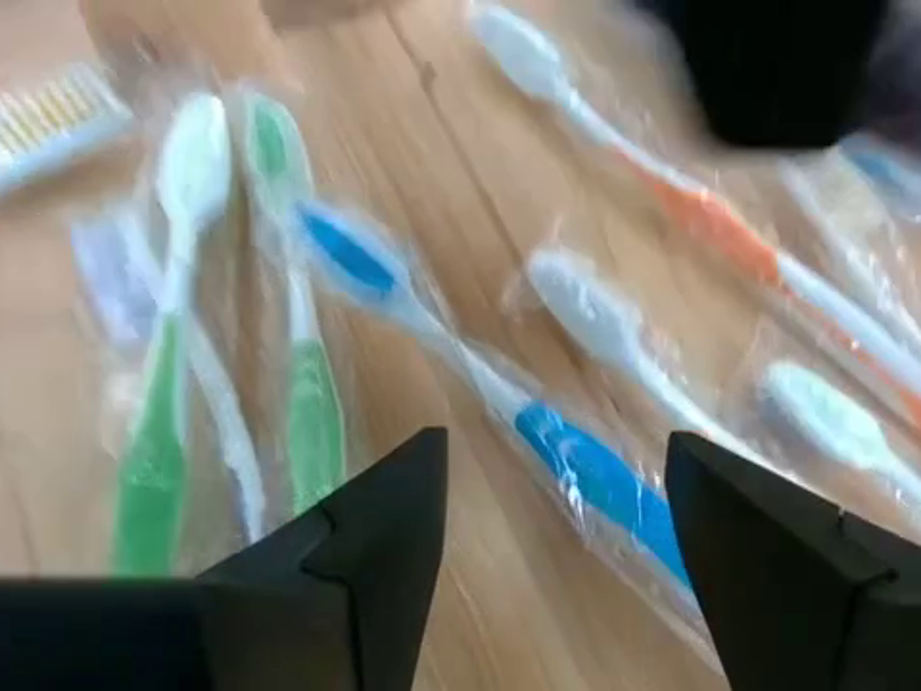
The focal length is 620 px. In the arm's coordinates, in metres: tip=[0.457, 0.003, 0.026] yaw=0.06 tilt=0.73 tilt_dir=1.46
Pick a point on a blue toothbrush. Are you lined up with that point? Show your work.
Blue toothbrush: pixel (563, 450)
Spot straight below the gripper: (525, 481)
Offset right in the image ≈ 0.009 m
Offset up in the image ≈ 0.007 m
Image right, in the arm's axes = (cos(yaw), sin(yaw)) = (cos(0.06), sin(0.06)) = (0.998, 0.060)
Image up, in the arm's axes = (-sin(yaw), cos(yaw)) = (-0.060, 0.998)
Move = offset right × image right + offset up × image up = 0.009 × (0.998, 0.060) + 0.007 × (-0.060, 0.998) = (0.009, 0.008) m
New position = tip + move = (0.457, 0.003) + (0.009, 0.008) = (0.466, 0.011) m
Distance to move = √(0.009² + 0.008²) = 0.012 m
Lined up (within 0.02 m)? 0.012 < 0.02, so yes
